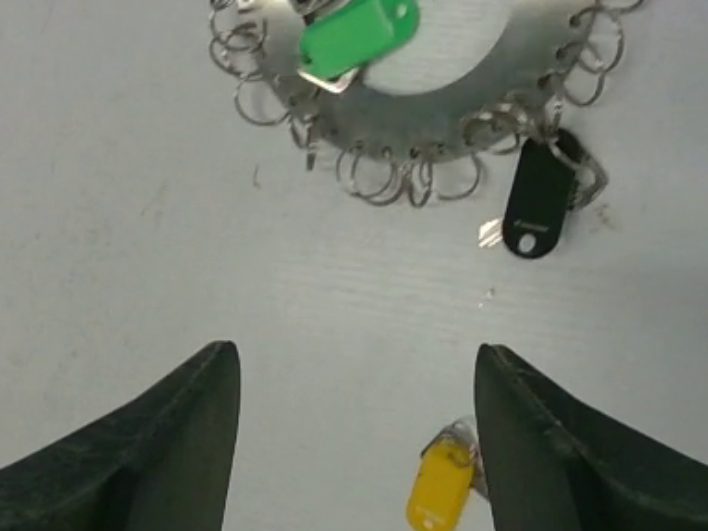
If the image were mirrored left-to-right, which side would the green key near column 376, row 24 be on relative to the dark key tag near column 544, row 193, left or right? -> Right
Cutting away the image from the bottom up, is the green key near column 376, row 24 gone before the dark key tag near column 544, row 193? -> No
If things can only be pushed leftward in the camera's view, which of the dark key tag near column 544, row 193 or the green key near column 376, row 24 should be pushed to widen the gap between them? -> The green key
